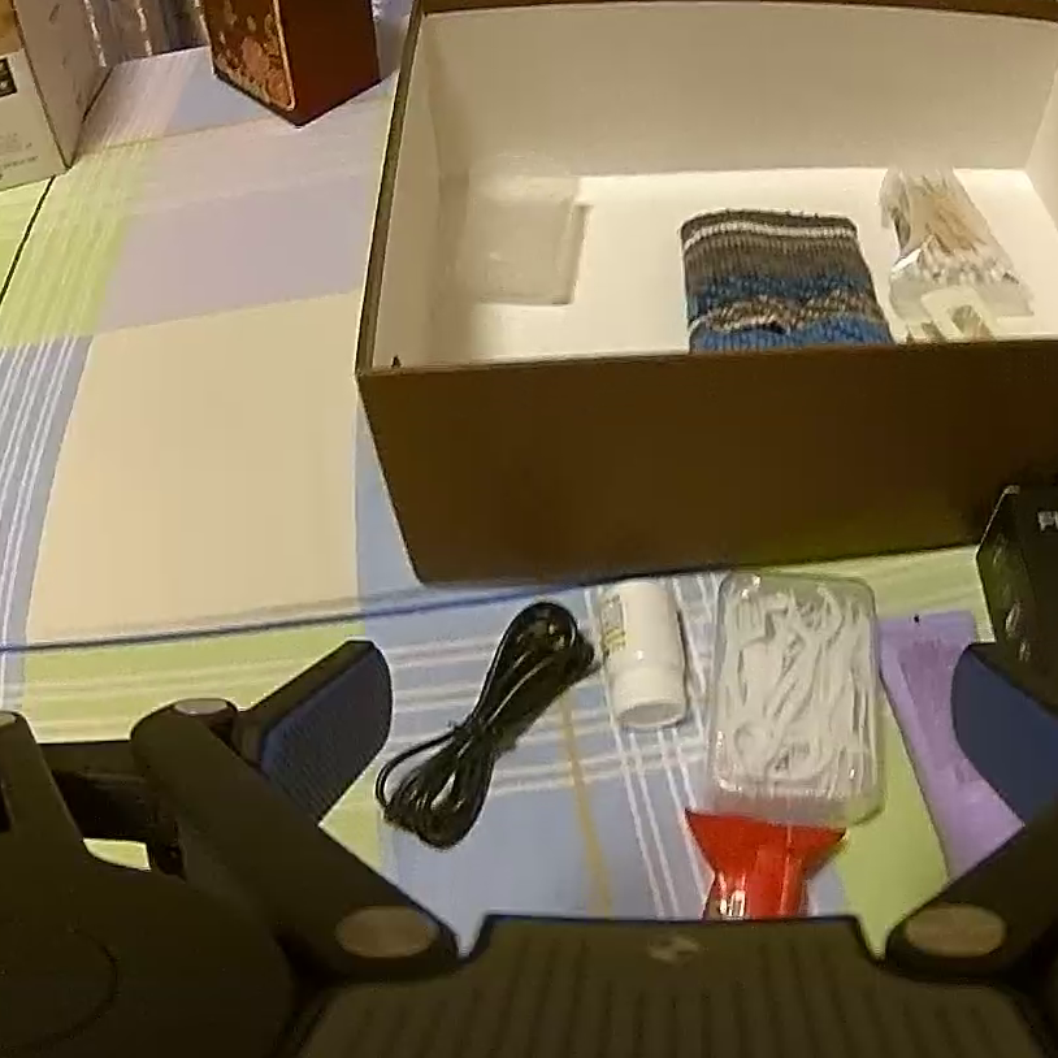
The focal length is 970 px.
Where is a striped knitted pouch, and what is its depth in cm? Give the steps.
Location: (781, 278)
Opposite edges: (684, 283), (870, 276)
Apparent size = sqrt((870 - 684)**2 + (283 - 276)**2) = 186 px
Real size ~ 8.6 cm
Distance = focal length * real size / apparent size = 970 * 8.6 / 186 = 44.8 cm
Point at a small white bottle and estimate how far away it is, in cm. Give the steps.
Location: (645, 655)
Opposite edges: (633, 581), (653, 729)
Apparent size = sqrt((653 - 633)**2 + (729 - 581)**2) = 149 px
Real size ~ 5.2 cm
Distance = focal length * real size / apparent size = 970 * 5.2 / 149 = 33.9 cm
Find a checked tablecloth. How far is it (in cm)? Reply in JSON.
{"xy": [47, 402], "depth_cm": 39.6}
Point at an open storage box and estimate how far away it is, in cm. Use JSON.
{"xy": [803, 441], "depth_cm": 30.8}
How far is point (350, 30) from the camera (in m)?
0.524
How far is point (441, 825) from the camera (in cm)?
29.3
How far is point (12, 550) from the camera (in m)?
0.346
